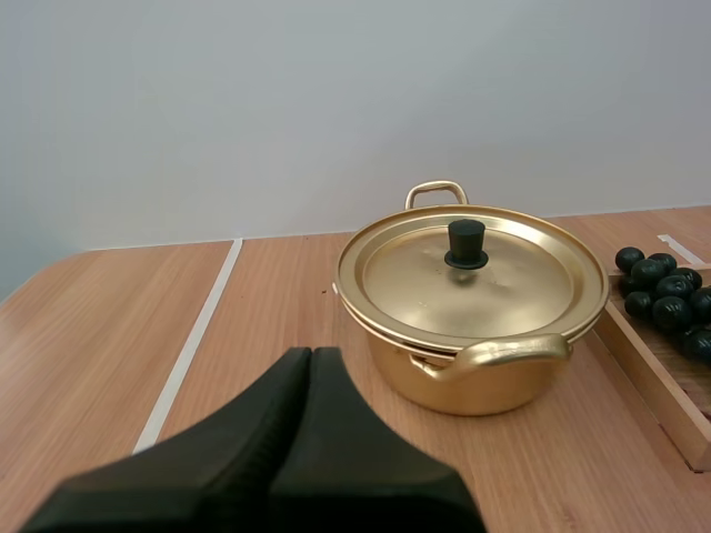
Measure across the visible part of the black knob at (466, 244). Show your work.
Real size ≈ 3.1 cm
Opposite edges: (466, 219), (466, 269)
Size in the image = 269 - 219 = 50 px
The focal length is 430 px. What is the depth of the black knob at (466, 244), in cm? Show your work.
Depth = focal length × real size / size in the image = 430 × 3.1 / 50 = 26.7 cm
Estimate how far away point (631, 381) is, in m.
0.282
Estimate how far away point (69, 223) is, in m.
0.491
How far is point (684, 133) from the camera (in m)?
0.444
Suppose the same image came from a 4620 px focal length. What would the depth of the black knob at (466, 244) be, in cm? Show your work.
Depth = focal length × real size / size in the image = 4620 × 3.1 / 50 = 286.4 cm
